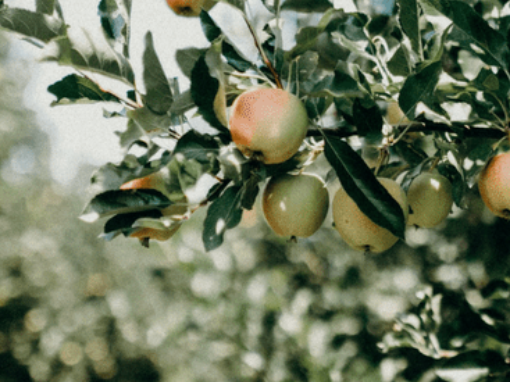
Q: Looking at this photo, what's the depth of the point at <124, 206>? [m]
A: Around 0.576 meters
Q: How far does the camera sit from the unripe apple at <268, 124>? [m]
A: Around 0.526 meters
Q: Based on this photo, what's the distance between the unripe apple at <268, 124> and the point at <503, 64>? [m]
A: Around 0.186 meters
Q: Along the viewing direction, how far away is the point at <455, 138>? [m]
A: Around 0.612 meters
